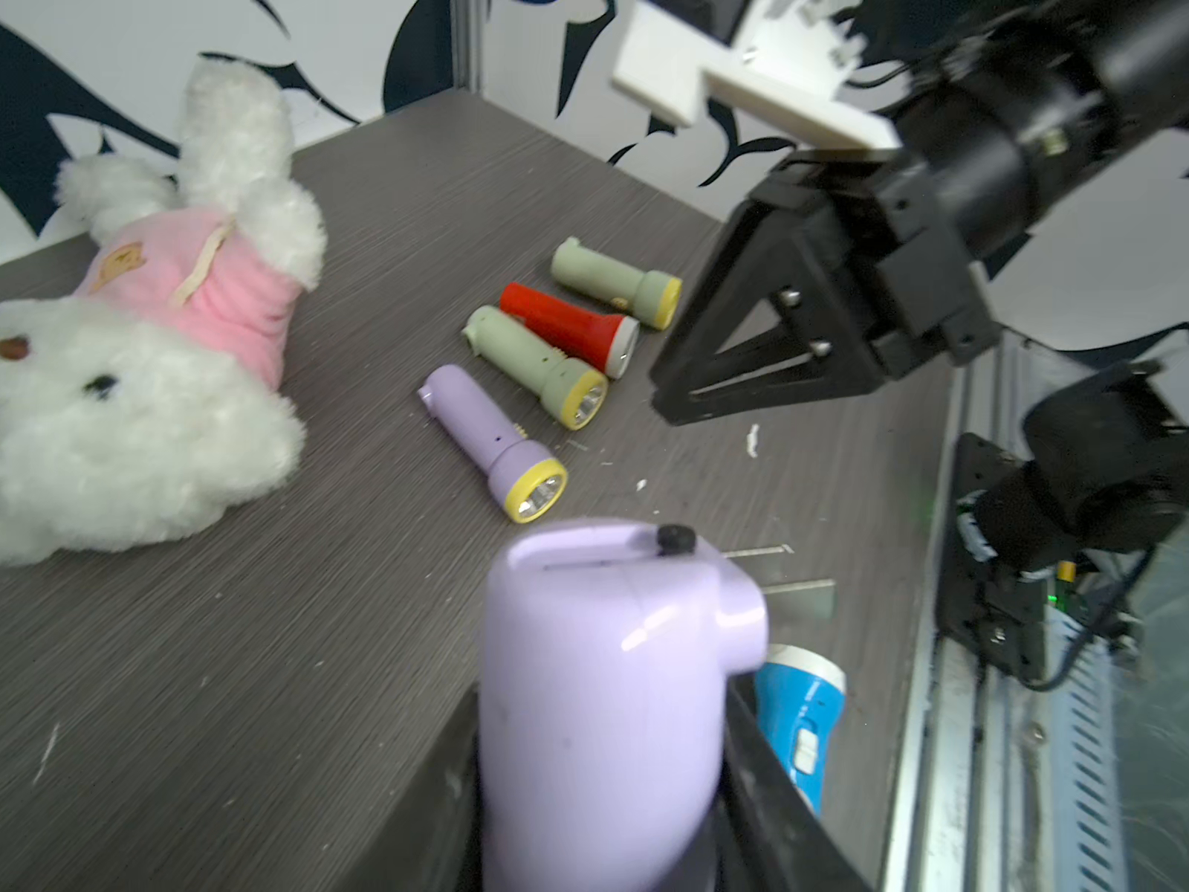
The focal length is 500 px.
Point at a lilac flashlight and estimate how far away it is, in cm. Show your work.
Position in the image: (519, 466)
Edges: (428, 377), (550, 506)
Apparent span = √((550 − 428)² + (506 − 377)²) = 178 px
True span ≈ 12.1 cm
Distance from the camera = focal length × true span / apparent span = 500 × 12.1 / 178 = 34.0 cm
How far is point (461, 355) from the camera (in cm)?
41.6
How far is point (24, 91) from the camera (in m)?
0.376
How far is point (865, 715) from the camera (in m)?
0.309
